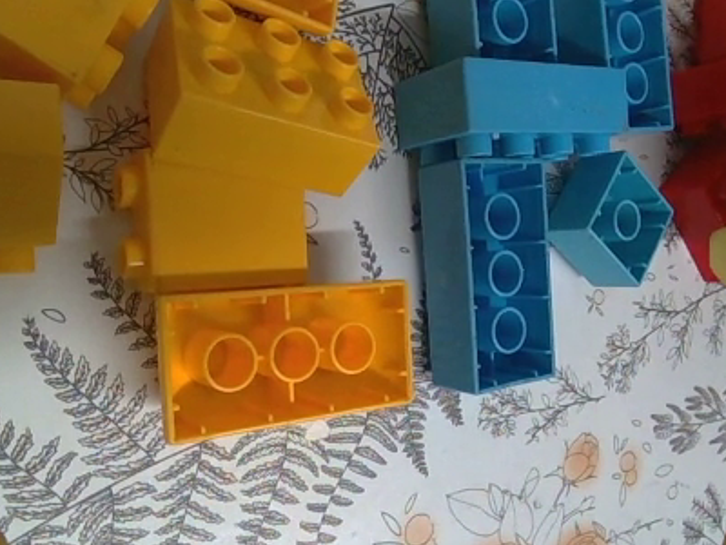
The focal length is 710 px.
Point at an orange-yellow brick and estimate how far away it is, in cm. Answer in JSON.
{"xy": [260, 102], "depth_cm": 14.8}
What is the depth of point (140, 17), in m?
0.14
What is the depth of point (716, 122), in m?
0.26
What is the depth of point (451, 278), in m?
0.20
